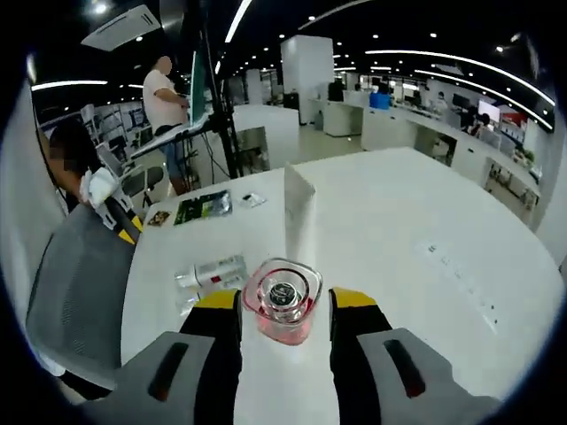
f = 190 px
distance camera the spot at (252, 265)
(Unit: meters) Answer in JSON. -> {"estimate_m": 0.305}
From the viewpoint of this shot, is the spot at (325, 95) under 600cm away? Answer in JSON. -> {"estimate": true}
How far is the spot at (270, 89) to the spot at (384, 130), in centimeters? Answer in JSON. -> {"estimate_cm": 380.5}
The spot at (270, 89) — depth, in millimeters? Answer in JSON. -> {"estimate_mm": 4642}
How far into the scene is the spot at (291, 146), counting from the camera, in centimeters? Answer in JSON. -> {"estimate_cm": 208.4}
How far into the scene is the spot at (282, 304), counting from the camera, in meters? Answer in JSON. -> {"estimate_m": 0.087}
